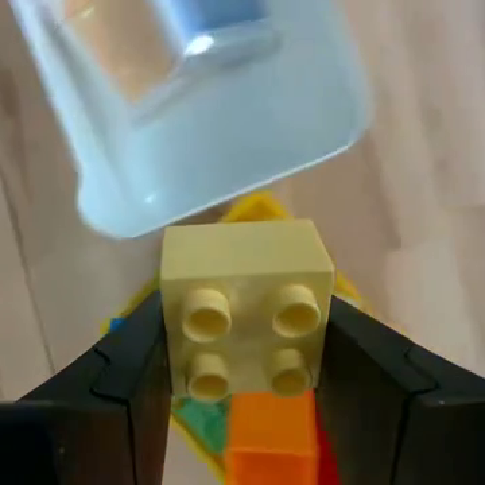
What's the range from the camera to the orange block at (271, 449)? 0.159 metres
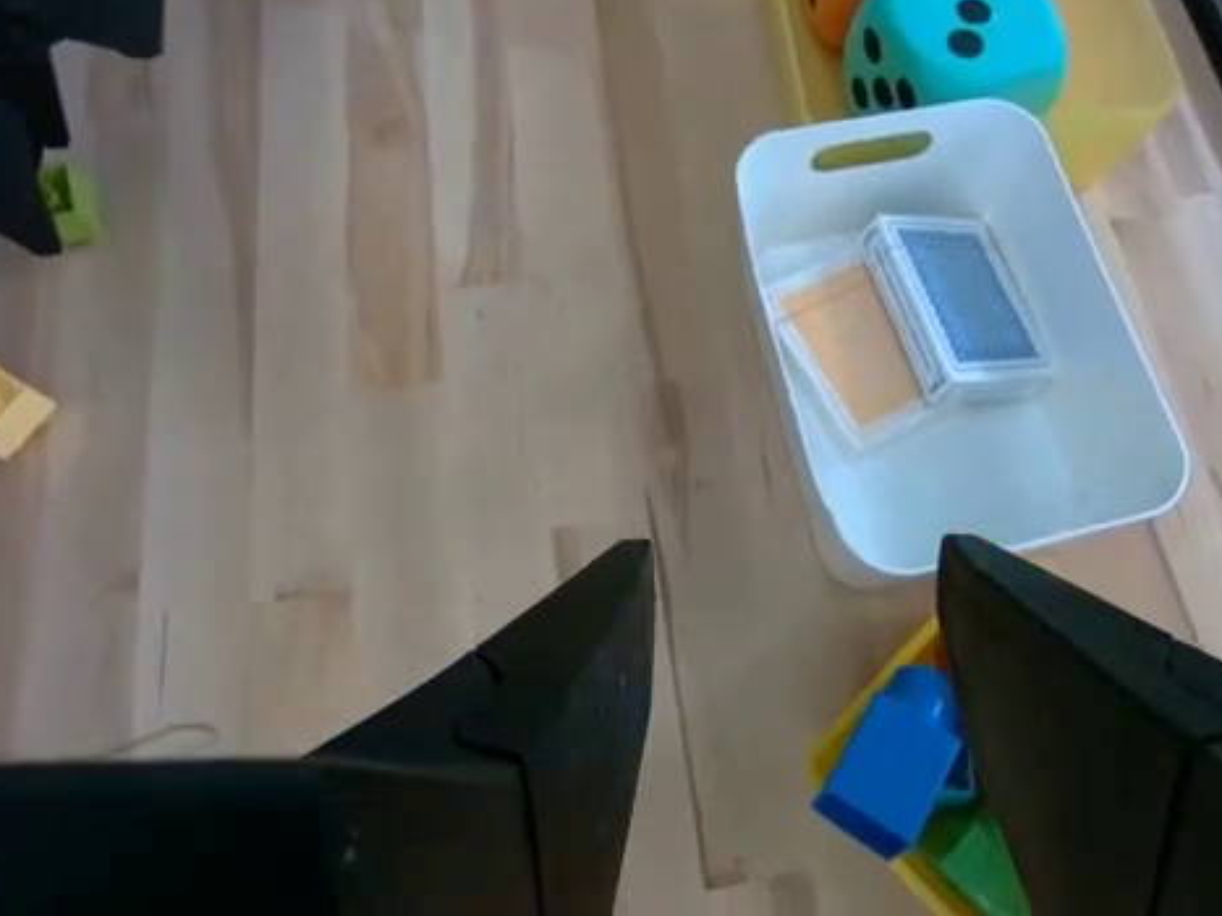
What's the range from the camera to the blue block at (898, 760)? 0.271 metres
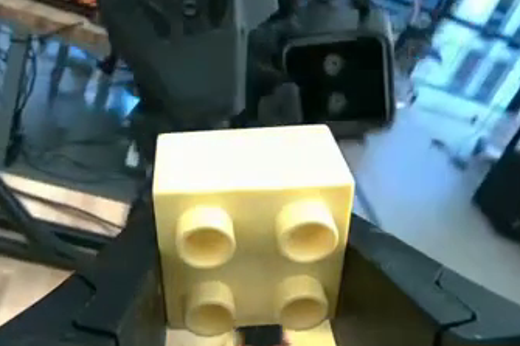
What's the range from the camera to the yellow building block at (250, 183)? 0.080 metres
